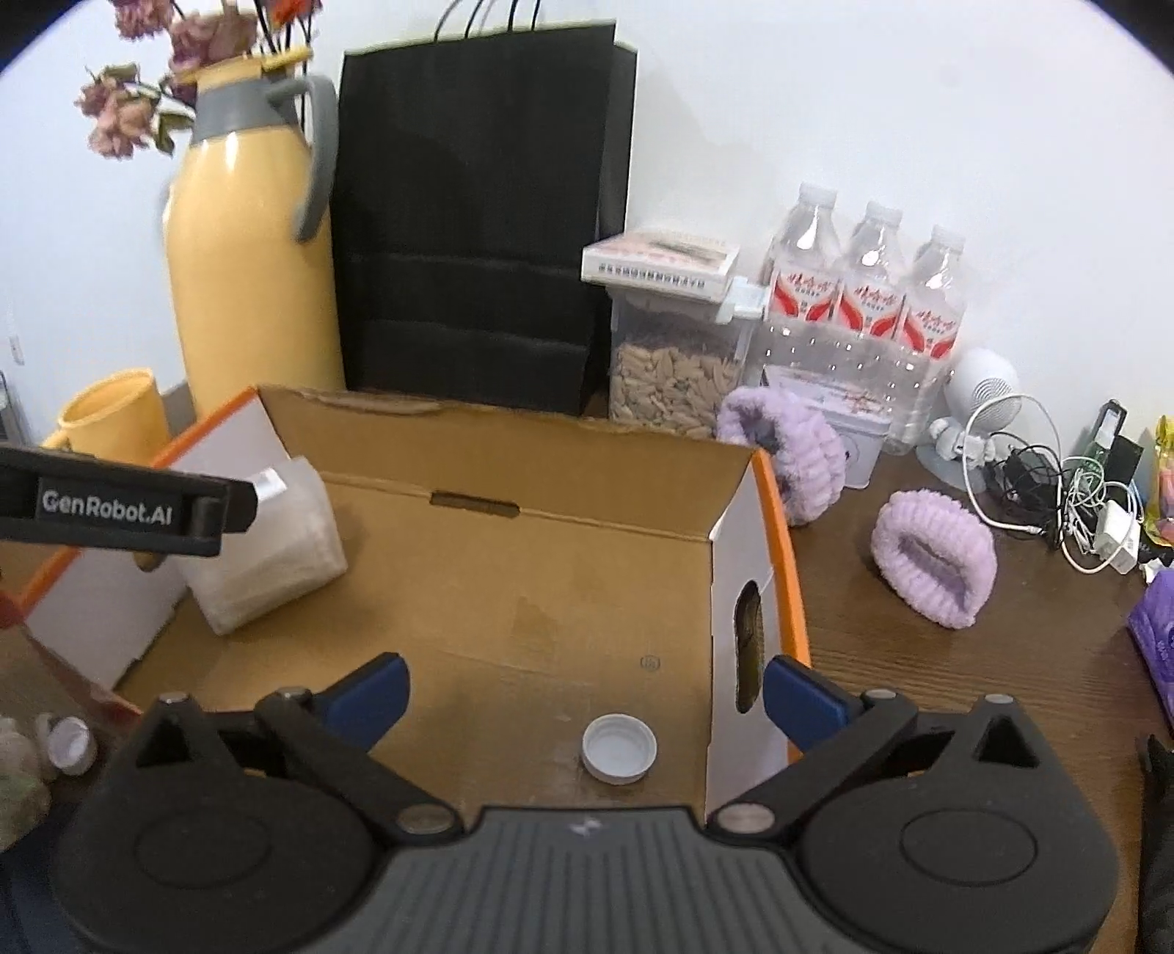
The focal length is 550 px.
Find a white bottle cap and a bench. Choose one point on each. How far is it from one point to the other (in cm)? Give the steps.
White bottle cap: at (618, 748), depth ≈ 21.3 cm
Bench: at (954, 660), depth ≈ 26.7 cm
Difference in the image plane ≈ 20.7 cm
Depth difference = 26.7 - 21.3 = 5.4 cm
Total distance = sqrt(difference in the image plane^2 + depth difference^2) = sqrt(20.7^2 + 5.4^2) = 21.4 cm
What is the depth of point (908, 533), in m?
0.293
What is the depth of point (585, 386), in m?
0.438
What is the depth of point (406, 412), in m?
0.305
